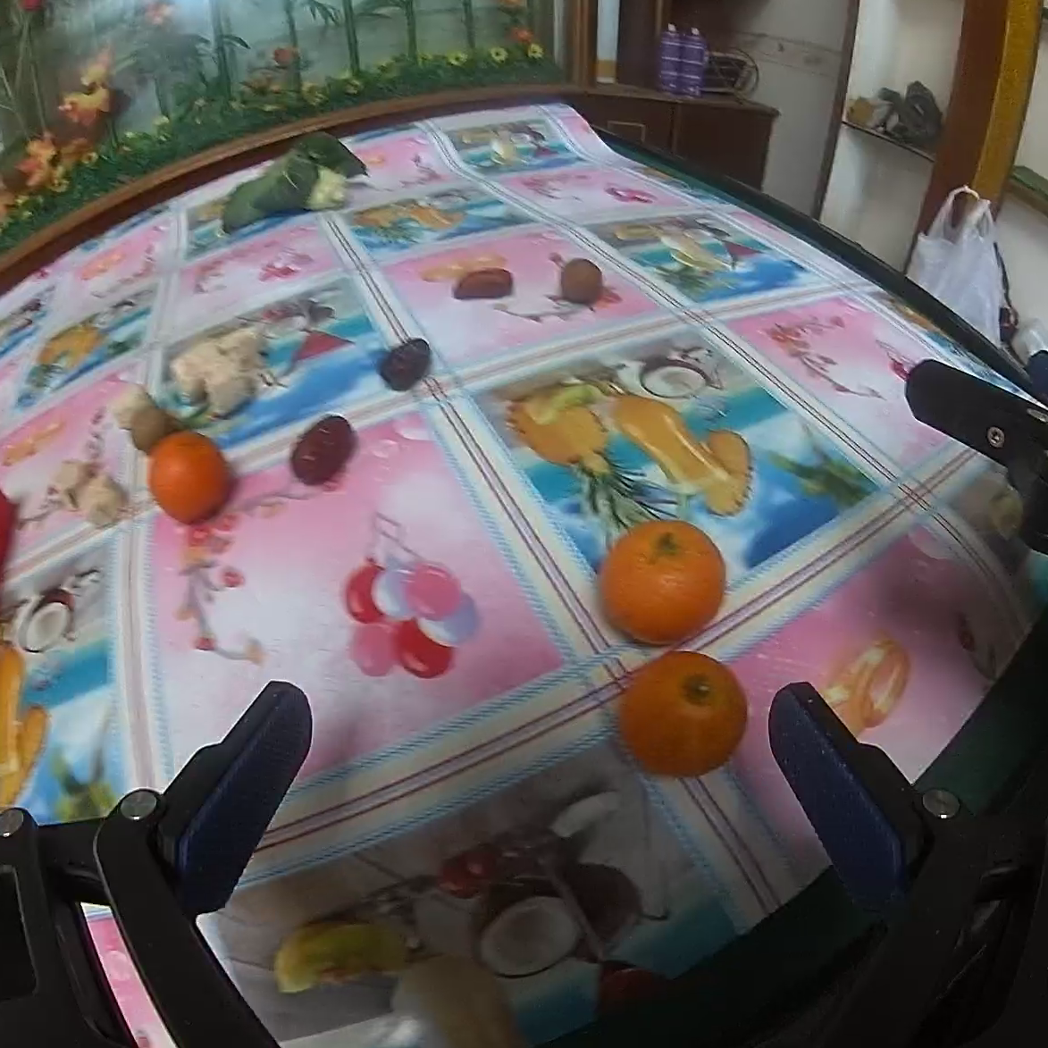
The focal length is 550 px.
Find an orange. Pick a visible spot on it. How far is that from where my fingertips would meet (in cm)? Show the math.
Where the fingertips would meet: pixel (540, 669), depth: about 13.1 cm
Orange: pixel (663, 576), depth: about 13.6 cm
Forward = object depth - fingertip depth = 13.6 - 13.1 = 0.5 cm
Right of the fingertips: about 3.1 cm
Down from the fingertips: about -2.2 cm
Straight-line distance = sqrt(forward^2 + right^2 + down^2) = sqrt(0.5^2 + 3.1^2 + (-2.2)^2) = 3.8 cm
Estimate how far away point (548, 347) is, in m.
0.247
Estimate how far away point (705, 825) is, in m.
0.119
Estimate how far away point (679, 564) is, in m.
0.136
